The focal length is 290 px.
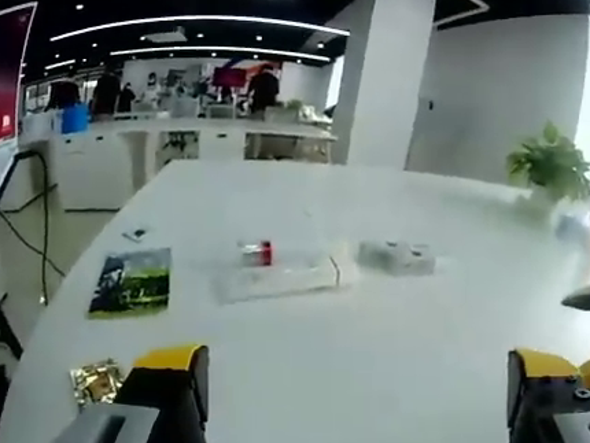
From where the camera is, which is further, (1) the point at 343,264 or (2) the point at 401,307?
(1) the point at 343,264

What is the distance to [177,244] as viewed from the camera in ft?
1.559

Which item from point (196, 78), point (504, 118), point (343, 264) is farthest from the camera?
point (196, 78)

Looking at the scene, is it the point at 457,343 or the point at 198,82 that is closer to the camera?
the point at 457,343

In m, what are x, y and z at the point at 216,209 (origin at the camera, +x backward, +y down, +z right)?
(-0.641, -0.027, -0.180)

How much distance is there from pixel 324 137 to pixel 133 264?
237.7 cm

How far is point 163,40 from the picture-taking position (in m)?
4.477

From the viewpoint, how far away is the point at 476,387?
0.698 feet

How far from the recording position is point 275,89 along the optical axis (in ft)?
12.526

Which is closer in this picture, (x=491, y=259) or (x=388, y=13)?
(x=491, y=259)

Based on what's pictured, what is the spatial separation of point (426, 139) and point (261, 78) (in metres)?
2.423

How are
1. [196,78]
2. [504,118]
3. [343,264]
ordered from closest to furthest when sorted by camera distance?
[343,264], [504,118], [196,78]

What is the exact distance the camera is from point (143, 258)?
16.65 inches

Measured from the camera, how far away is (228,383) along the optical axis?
0.778 feet

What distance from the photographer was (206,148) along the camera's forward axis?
7.695 feet

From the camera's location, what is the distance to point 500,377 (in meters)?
0.217

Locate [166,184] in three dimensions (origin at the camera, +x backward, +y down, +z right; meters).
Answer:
(-0.797, -0.105, -0.385)

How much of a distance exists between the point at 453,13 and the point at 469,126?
1632 millimetres

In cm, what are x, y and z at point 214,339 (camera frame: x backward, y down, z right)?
(-29.0, 12.5, -9.2)

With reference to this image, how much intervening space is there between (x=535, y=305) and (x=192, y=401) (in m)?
0.475

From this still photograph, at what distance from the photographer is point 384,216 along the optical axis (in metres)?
0.655

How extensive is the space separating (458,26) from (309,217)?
3633mm

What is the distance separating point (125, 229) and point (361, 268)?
45.7 centimetres
